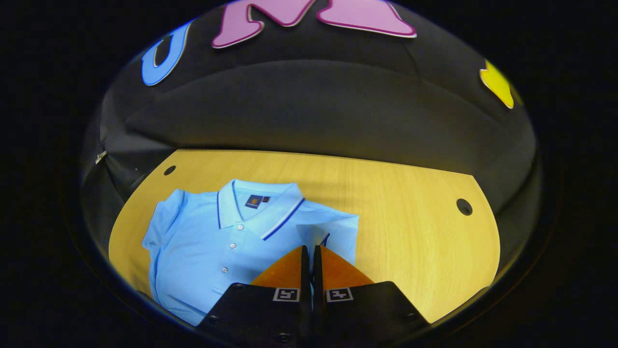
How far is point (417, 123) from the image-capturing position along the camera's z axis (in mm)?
238

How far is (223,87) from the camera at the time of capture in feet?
0.77

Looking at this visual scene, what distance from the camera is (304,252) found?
0.12m

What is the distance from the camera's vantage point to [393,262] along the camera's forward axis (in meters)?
0.17

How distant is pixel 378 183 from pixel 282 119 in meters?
0.25

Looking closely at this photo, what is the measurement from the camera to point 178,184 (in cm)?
31.5

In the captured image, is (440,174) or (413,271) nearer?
(413,271)

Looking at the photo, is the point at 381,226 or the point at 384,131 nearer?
the point at 381,226

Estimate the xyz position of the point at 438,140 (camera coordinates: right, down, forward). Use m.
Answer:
(0.289, -0.096, 0.250)

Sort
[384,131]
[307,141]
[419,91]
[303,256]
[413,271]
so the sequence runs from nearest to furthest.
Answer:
1. [303,256]
2. [413,271]
3. [419,91]
4. [384,131]
5. [307,141]

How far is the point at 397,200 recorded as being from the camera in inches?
10.36

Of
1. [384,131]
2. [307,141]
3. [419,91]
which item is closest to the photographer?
[419,91]

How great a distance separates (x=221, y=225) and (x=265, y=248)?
0.10 meters

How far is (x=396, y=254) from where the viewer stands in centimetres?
18.2

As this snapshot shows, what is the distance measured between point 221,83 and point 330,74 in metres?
0.22

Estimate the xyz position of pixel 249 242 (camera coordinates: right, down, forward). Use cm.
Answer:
(-9.3, 11.4, 20.8)

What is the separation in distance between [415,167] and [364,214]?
224 millimetres

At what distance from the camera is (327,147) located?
0.35 m

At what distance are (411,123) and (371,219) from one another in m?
0.23

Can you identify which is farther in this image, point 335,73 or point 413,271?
point 335,73

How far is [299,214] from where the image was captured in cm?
25.1

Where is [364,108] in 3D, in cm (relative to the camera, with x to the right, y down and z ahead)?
(10.1, -14.4, 24.7)

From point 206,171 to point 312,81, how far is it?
1.174 feet
